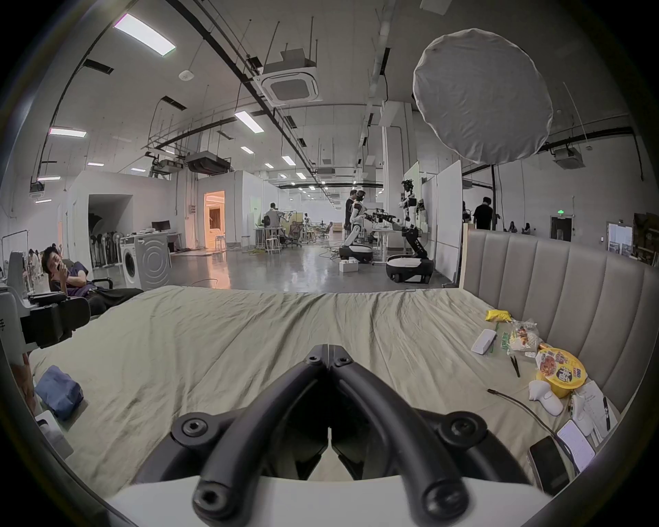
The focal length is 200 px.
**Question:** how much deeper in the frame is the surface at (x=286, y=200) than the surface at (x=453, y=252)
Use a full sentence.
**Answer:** Taking the surface at (x=453, y=252) as the reference, the surface at (x=286, y=200) is farther away by 4.70 metres.

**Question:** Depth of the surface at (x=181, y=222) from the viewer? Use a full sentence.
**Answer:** Relative to the camera, the surface at (x=181, y=222) sits at a depth of 5.80 metres.

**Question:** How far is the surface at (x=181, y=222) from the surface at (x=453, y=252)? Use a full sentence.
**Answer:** The estimated distance from the surface at (x=453, y=252) to the surface at (x=181, y=222) is 8.16 metres.

